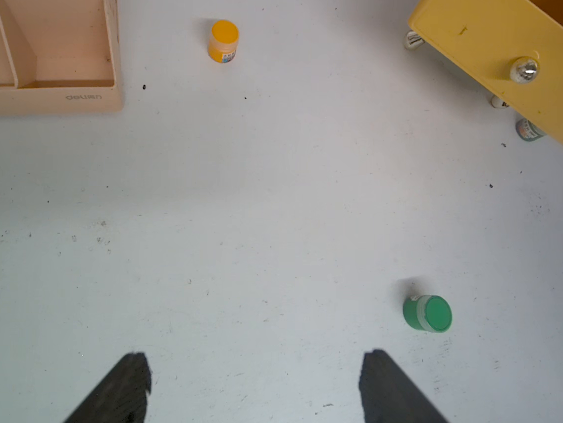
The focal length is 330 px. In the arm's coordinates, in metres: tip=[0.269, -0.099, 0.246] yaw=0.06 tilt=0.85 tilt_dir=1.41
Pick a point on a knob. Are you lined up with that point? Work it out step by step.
Knob: pixel (526, 67)
Going straight down, the gripper lands at: (198, 327)
Error right in the picture ≈ 0.279 m
Error up in the picture ≈ 0.210 m
Picture right, in the arm's axes = (cos(yaw), sin(yaw)) = (cos(0.06), sin(0.06)) = (0.998, 0.060)
Picture up, in the arm's axes = (-sin(yaw), cos(yaw)) = (-0.060, 0.998)
Move = error right * picture right + error up * picture up = 0.279 * (0.998, 0.060) + 0.210 * (-0.060, 0.998) = (0.266, 0.226) m
New position = tip + move = (0.269, -0.099) + (0.266, 0.226) = (0.535, 0.127) m
Distance to move = sqrt(0.266^2 + 0.226^2) = 0.349 m
Lined up (within 0.02 m)? 0.349 >= 0.02, so no
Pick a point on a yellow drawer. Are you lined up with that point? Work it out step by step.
Yellow drawer: pixel (506, 5)
Going straight down, the gripper lands at: (198, 327)
Error right in the picture ≈ 0.241 m
Error up in the picture ≈ 0.247 m
Picture right, in the arm's axes = (cos(yaw), sin(yaw)) = (cos(0.06), sin(0.06)) = (0.998, 0.060)
Picture up, in the arm's axes = (-sin(yaw), cos(yaw)) = (-0.060, 0.998)
Move = error right * picture right + error up * picture up = 0.241 * (0.998, 0.060) + 0.247 * (-0.060, 0.998) = (0.226, 0.261) m
New position = tip + move = (0.269, -0.099) + (0.226, 0.261) = (0.495, 0.162) m
Distance to move = sqrt(0.226^2 + 0.261^2) = 0.345 m
Lined up (within 0.02 m)? 0.345 >= 0.02, so no
